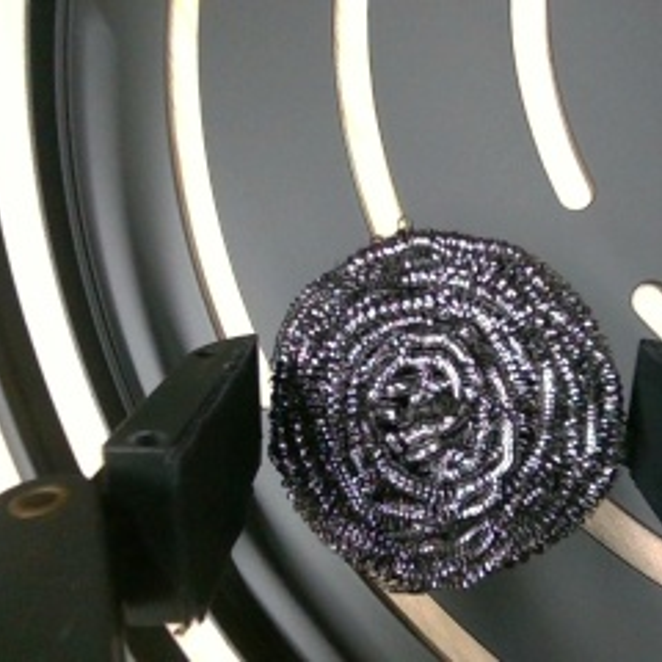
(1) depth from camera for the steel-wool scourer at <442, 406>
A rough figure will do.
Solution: Roughly 8 centimeters.
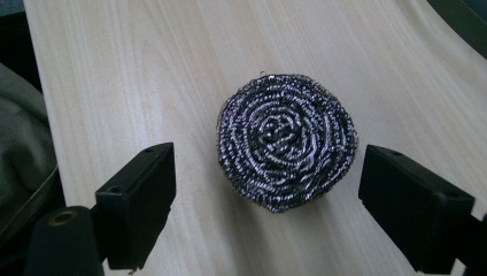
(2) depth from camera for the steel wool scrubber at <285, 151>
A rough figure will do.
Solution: Roughly 10 centimeters.
